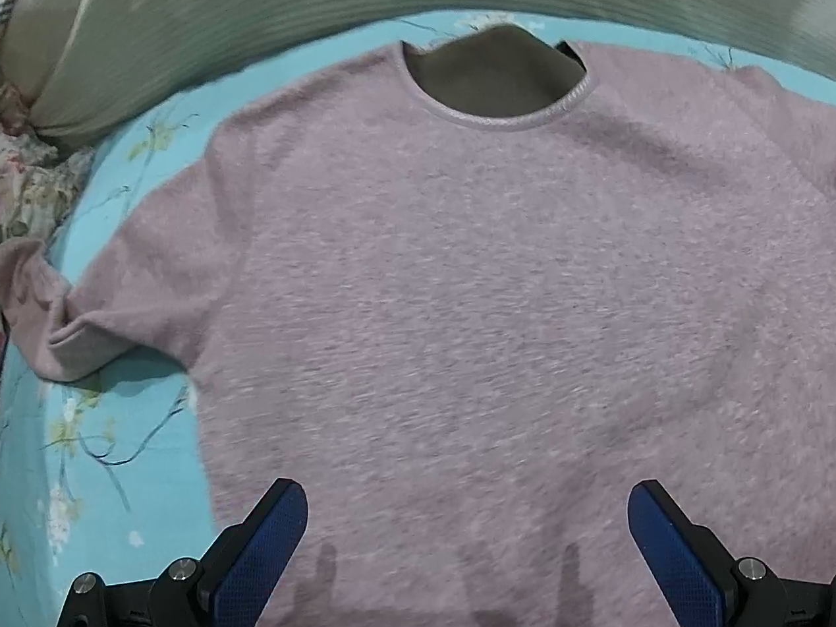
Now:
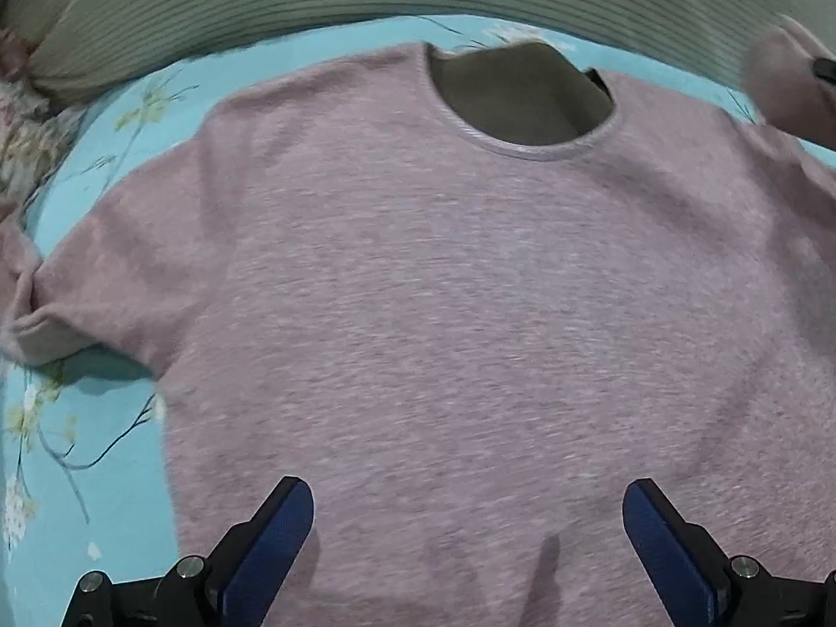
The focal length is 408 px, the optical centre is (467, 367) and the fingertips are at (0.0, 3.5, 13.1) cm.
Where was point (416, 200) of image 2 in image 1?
[410, 180]
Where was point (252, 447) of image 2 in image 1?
[277, 413]
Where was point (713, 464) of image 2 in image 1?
[727, 390]
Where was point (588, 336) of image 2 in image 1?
[585, 279]
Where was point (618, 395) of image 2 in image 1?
[621, 329]
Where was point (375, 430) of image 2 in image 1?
[391, 384]
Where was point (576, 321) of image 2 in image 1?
[571, 267]
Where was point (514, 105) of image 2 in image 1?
[490, 84]
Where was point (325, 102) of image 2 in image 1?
[317, 108]
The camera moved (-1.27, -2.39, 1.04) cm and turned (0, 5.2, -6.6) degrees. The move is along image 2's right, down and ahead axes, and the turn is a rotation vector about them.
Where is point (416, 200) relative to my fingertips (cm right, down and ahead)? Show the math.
In image 1: (410, 180)
Lens distortion: too large to triangulate
Estimated depth ≈ 20.2 cm
Right of the camera ≈ -2.7 cm
Down from the camera ≈ -8.8 cm
Offset = (right, down, depth) - fingertips = (-2.7, -8.8, 20.2) - (0.0, 3.5, 13.1) = (-2.7, -12.3, 7.1) cm
Between the fingers? no
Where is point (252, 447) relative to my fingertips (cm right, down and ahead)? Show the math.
In image 1: (277, 413)
Lens distortion: too large to triangulate
Estimated depth ≈ 15.9 cm
Right of the camera ≈ -9.4 cm
Down from the camera ≈ 3.5 cm
Offset = (right, down, depth) - fingertips = (-9.4, 3.5, 15.9) - (0.0, 3.5, 13.1) = (-9.4, 0.0, 2.8) cm
Between the fingers? no
